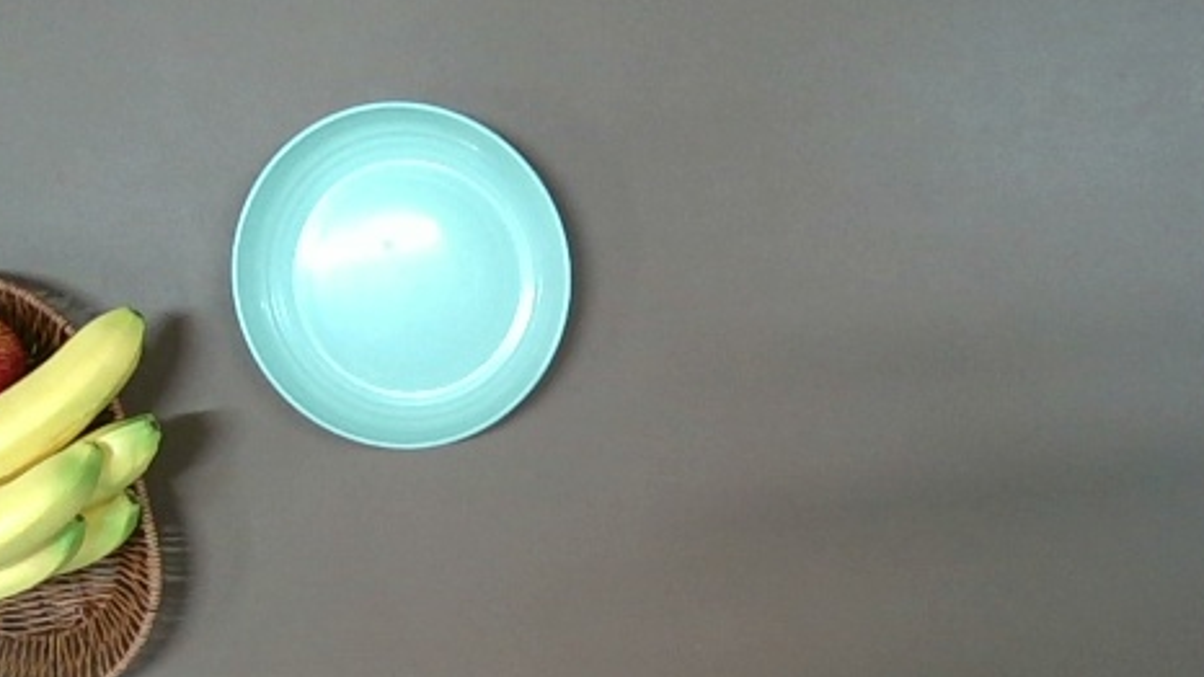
Is less or more of the wicker basket at (50, 644) found on the photo's right half than on its left half?
less

Taking x to grow rightward, would the offset dx = x_centre - x_object for the plate at (399, 267) be positive or negative?
positive

